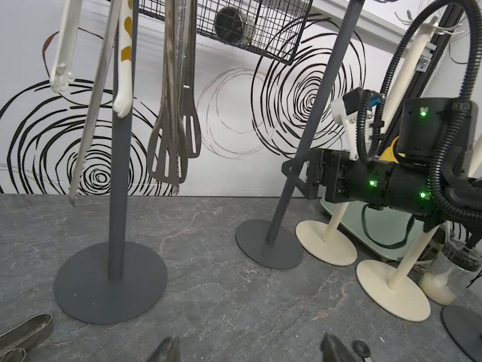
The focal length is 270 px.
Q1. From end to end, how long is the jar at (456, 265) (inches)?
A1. around 4.5 in

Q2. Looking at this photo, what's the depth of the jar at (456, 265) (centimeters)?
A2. Around 49.3 cm.

